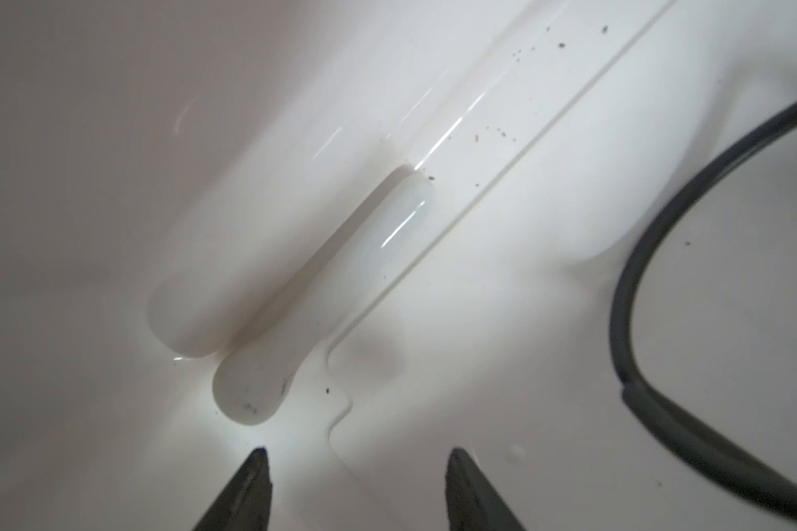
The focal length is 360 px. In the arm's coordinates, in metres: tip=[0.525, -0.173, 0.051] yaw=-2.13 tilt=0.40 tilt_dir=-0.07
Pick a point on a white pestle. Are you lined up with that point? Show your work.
White pestle: pixel (255, 373)
Spot straight below the gripper: (373, 404)
Gap right in the picture ~ -0.040 m
Gap up in the picture ~ 0.013 m
Picture right, in the arm's axes = (cos(yaw), sin(yaw)) = (cos(-2.13), sin(-2.13)) = (-0.531, -0.848)
Picture up, in the arm's axes = (-sin(yaw), cos(yaw)) = (0.848, -0.531)
Move = gap right * picture right + gap up * picture up = -0.040 * (-0.531, -0.848) + 0.013 * (0.848, -0.531) = (0.032, 0.027) m
Goal = tip + move = (0.525, -0.173) + (0.032, 0.027) = (0.557, -0.146) m
Distance to move = sqrt(0.032**2 + 0.027**2) = 0.042 m
Lined up (within 0.02 m)? 0.042 >= 0.02, so no
